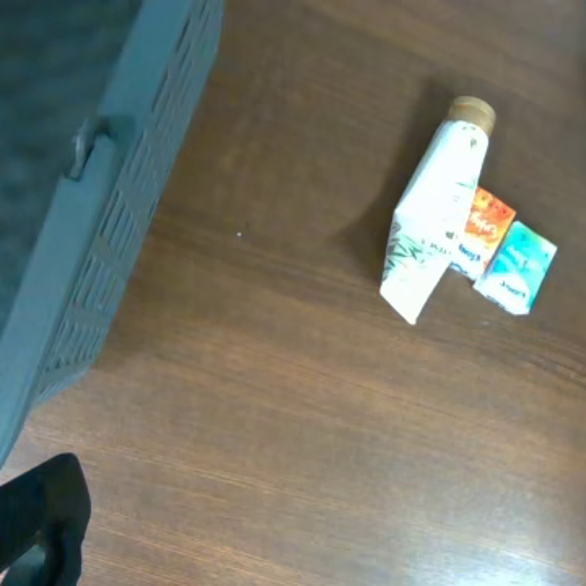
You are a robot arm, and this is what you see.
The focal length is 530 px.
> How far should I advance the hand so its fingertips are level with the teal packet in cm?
37.3 cm
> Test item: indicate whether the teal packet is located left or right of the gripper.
right
